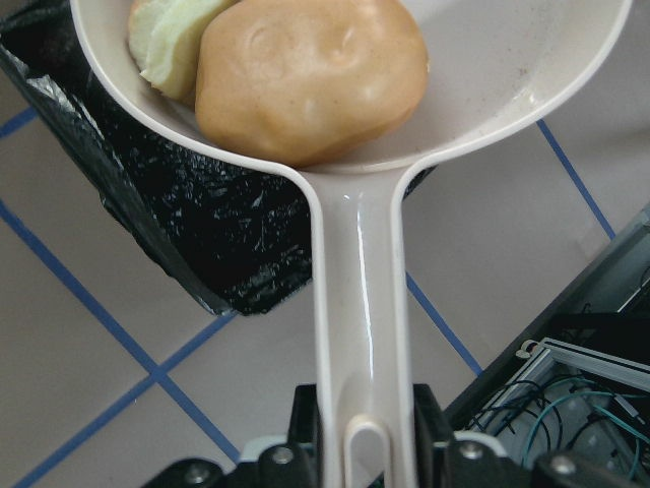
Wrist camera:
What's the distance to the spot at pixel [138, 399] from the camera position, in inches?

The camera is 17.2 in from the spot at pixel [138, 399].

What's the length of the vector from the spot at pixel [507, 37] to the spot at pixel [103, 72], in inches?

I get 6.5 in.

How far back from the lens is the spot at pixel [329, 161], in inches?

I'd say 7.7 in.

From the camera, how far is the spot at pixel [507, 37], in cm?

20.6 cm, roughly.

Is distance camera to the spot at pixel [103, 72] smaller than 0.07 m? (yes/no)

No

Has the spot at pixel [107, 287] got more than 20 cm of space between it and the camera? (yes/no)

Yes

